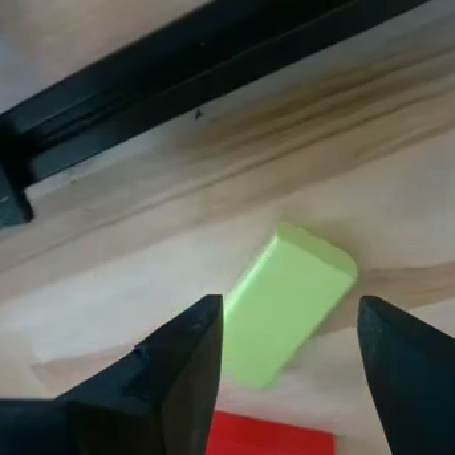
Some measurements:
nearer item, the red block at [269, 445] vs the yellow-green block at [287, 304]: The yellow-green block
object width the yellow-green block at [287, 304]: 3.0 cm
